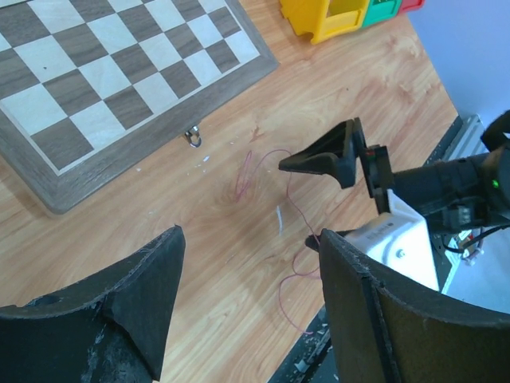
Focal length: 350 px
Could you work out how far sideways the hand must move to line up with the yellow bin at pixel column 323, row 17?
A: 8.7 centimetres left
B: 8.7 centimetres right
B
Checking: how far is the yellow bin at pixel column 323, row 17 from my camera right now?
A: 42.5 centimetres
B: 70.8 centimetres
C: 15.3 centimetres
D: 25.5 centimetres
A
